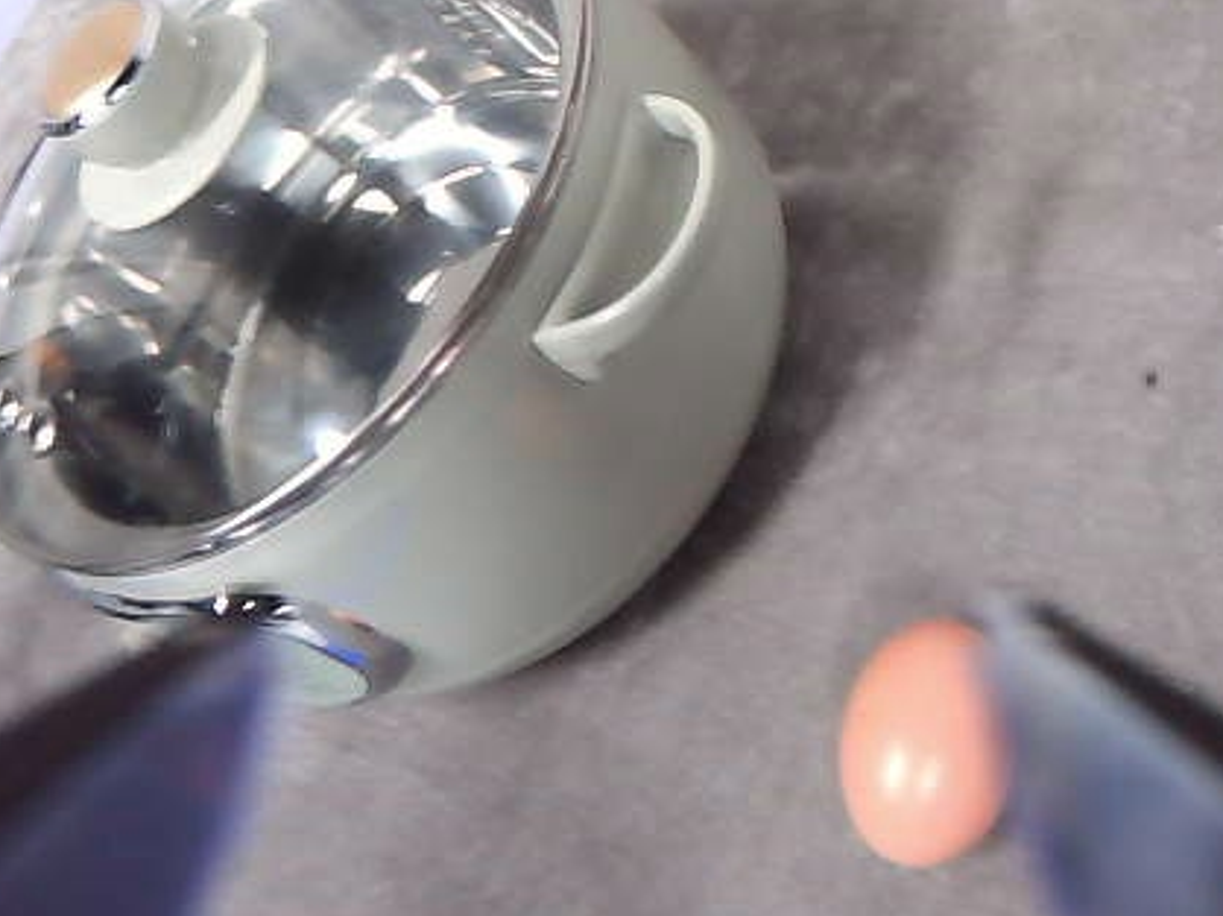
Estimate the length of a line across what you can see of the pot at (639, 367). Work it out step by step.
Actual size ~ 21.0 cm
Edges: (39, 122), (746, 433)
Size in pixels = sqrt((746 - 39)**2 + (433 - 122)**2) = 772 px
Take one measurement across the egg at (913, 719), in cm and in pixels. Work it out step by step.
Actual size ~ 5.5 cm
Edges: (899, 630), (938, 864)
Size in pixels = sqrt((938 - 899)**2 + (864 - 630)**2) = 237 px
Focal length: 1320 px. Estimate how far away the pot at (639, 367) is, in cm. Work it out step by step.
Distance from the camera = focal length * actual size / size in pixels = 1320 * 21.0 / 772 = 35.9 cm
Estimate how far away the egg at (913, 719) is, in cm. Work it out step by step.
Distance from the camera = focal length * actual size / size in pixels = 1320 * 5.5 / 237 = 30.6 cm
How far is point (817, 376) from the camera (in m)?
0.417
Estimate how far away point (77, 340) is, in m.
0.440
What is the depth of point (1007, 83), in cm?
42.7
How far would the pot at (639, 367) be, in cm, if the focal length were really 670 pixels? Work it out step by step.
Distance from the camera = focal length * actual size / size in pixels = 670 * 21.0 / 772 = 18.2 cm
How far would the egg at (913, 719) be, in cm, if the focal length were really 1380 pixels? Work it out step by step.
Distance from the camera = focal length * actual size / size in pixels = 1380 * 5.5 / 237 = 32.0 cm
